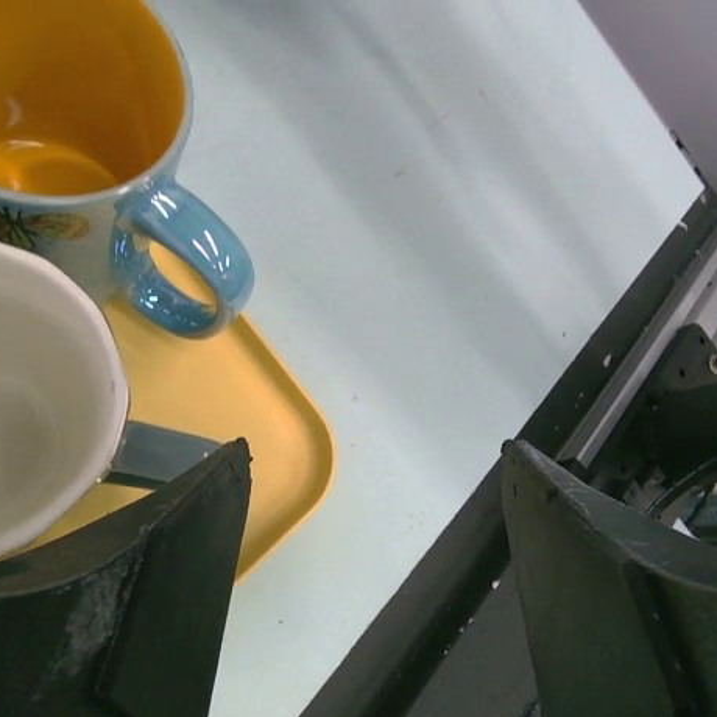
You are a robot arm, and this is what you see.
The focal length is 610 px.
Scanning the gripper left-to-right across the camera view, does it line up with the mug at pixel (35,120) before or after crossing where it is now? before
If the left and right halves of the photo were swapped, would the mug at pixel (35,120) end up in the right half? yes
